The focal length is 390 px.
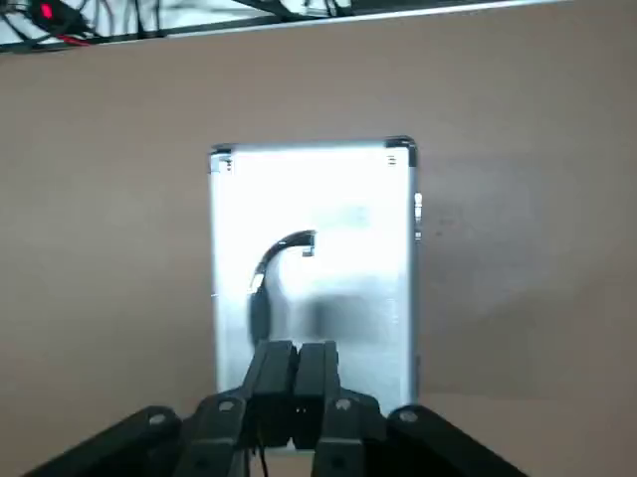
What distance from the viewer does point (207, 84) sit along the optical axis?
45.6 cm

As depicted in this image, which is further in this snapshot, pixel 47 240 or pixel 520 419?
pixel 47 240

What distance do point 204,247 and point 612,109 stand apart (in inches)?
18.25

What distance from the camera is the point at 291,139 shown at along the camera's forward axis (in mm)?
441

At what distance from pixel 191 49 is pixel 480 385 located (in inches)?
20.15

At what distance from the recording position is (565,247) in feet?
1.30

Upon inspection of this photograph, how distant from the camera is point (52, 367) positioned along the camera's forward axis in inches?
20.86

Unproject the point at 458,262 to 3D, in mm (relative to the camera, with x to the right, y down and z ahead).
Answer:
(148, 22, 417)

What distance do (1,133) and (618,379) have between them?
2.641ft

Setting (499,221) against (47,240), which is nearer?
(499,221)

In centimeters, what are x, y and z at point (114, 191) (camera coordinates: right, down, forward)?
(-26.5, -6.6, 49.0)

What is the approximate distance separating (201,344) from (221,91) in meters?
0.31

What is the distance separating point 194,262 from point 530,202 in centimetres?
38.8

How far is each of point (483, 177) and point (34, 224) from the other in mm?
574

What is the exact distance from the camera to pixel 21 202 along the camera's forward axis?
1.705 ft

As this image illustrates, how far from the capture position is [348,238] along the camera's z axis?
0.927ft

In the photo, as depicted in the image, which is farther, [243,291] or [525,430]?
[525,430]

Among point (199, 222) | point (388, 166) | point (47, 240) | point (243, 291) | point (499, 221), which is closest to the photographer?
point (388, 166)

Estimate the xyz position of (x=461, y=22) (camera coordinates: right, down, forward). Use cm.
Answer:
(14.6, -23.1, 40.0)

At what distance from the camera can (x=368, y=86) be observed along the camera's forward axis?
1.383 feet

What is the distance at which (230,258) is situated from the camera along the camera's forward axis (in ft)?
0.99

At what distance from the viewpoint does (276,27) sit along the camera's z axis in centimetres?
43.7

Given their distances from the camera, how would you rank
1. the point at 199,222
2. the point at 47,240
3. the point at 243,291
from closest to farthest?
the point at 243,291
the point at 199,222
the point at 47,240
